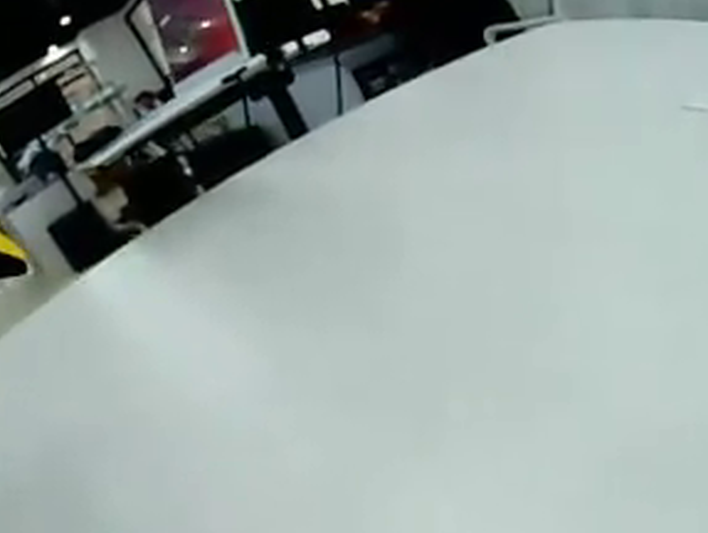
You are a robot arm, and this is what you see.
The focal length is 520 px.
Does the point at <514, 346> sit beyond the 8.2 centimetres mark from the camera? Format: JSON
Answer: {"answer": true}
